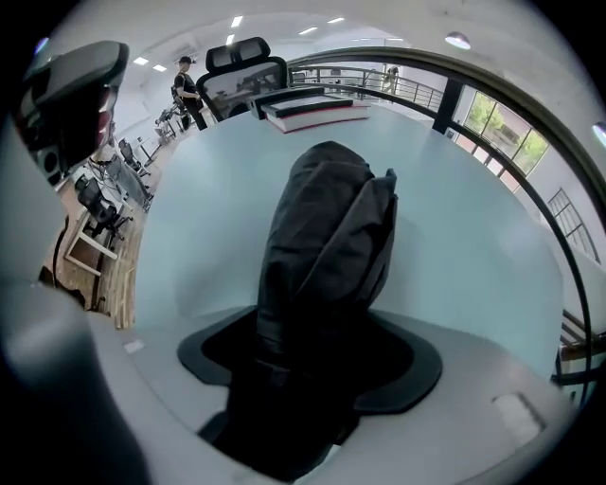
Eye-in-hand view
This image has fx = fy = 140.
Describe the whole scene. A fisheye view looks across a pale blue-white tabletop, with a dark, folded fabric-like object in the foreground and a few books near the far edge. Behind the table are a black mesh office chair, a person in dark clothes, and more desks and chairs on a wood-look floor. A black railing curves along the right side, with windows showing greenery beyond it.
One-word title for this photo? Office
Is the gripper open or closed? It's hard to tell, because a dark cloth-like object covers the middle of the view where the jaws would be.
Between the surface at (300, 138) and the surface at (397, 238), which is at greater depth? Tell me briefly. I'd go with the surface at (300, 138).
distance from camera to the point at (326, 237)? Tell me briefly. About 0.088 m from the camera.
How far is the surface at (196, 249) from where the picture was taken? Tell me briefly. The camera is 0.136 m from the surface at (196, 249).
